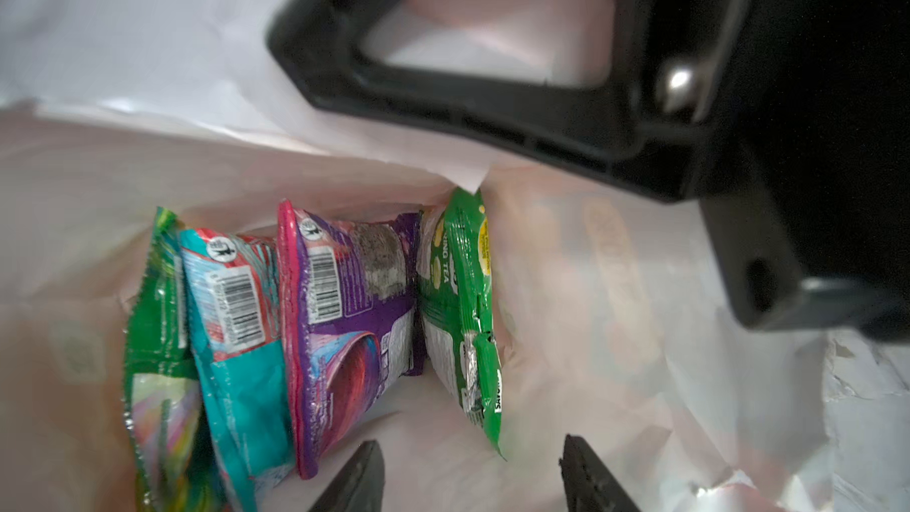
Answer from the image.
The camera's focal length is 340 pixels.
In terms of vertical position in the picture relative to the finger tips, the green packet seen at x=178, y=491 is further down.
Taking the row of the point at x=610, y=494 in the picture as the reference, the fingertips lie above it.
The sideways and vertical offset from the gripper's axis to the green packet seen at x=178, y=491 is 4.6 inches left and 1.8 inches down.
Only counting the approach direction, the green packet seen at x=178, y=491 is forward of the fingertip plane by 0.7 inches.
